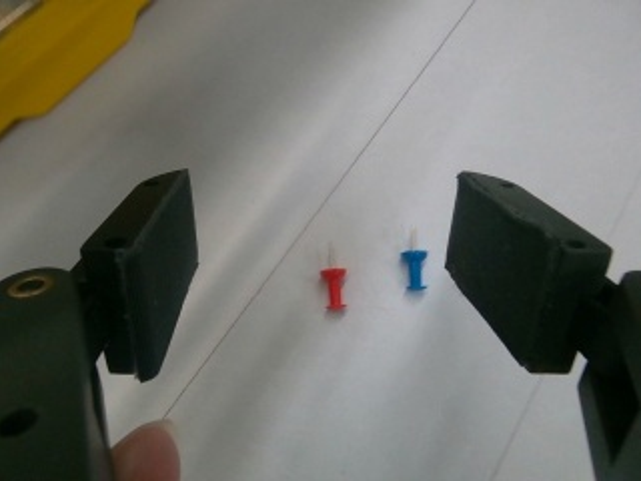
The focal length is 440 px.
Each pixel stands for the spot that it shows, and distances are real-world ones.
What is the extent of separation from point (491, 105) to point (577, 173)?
4.2cm

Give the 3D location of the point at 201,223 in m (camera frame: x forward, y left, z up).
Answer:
(0.151, 0.042, 0.006)

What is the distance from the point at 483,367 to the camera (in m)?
0.143

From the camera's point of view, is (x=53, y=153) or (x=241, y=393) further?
(x=53, y=153)

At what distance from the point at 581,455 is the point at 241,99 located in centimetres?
16.7

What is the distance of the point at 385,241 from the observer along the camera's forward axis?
6.07 inches

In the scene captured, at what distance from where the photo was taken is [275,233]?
152 millimetres

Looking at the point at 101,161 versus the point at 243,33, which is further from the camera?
the point at 243,33

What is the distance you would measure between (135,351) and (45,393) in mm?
28

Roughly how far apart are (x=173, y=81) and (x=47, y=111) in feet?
0.164

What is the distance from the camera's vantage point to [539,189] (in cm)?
16.7

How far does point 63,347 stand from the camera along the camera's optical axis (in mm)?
59

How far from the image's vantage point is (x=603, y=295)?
8.0 centimetres

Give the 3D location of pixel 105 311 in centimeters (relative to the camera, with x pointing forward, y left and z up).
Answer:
(7.7, 3.9, -1.3)

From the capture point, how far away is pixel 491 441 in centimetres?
13.5

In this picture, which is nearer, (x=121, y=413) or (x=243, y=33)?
(x=121, y=413)

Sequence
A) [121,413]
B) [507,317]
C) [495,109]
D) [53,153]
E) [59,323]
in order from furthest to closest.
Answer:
1. [495,109]
2. [53,153]
3. [121,413]
4. [507,317]
5. [59,323]

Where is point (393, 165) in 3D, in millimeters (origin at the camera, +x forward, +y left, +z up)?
(165, -27, 28)

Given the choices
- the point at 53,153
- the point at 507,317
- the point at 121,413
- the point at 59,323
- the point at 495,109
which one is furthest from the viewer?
the point at 495,109

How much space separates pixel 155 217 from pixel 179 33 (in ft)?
0.417

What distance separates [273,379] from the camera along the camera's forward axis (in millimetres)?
136

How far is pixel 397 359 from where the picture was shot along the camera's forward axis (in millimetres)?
141
